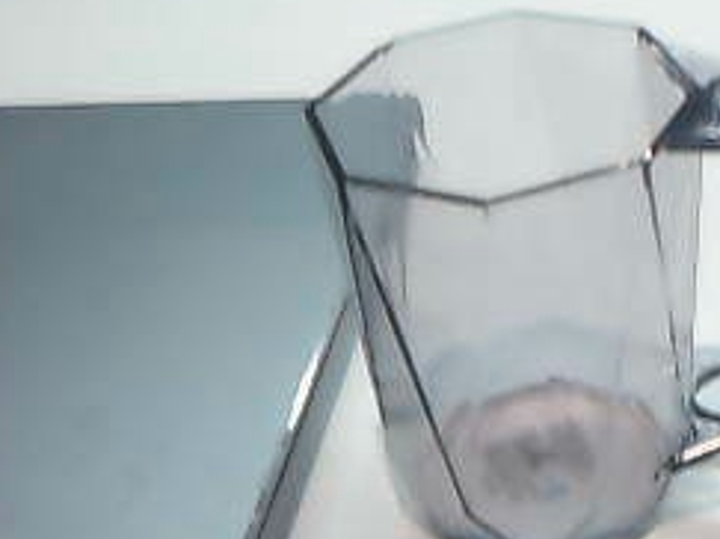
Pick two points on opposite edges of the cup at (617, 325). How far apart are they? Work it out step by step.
Physical span ≈ 11.5 cm
Edge pixels: (548, 15), (659, 512)
Span in the image = √((659 − 548)² + (512 − 15)²) = 509 px
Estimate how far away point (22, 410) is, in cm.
33.1
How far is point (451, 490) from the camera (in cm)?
29.1
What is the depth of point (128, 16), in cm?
58.5
